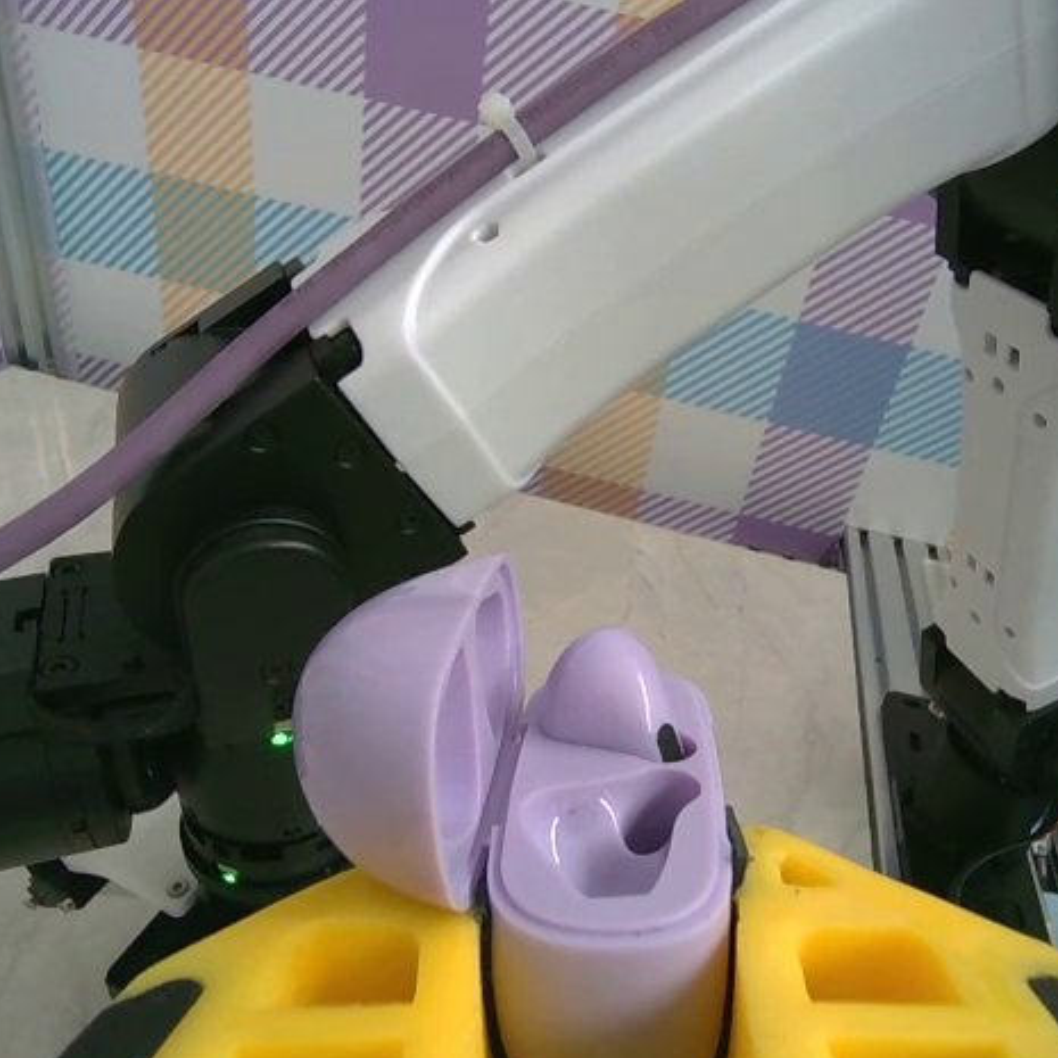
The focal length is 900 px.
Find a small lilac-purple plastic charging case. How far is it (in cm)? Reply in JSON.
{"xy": [433, 781], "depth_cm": 6.6}
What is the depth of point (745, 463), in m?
0.754
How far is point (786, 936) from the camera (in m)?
0.068
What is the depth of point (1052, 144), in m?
0.230
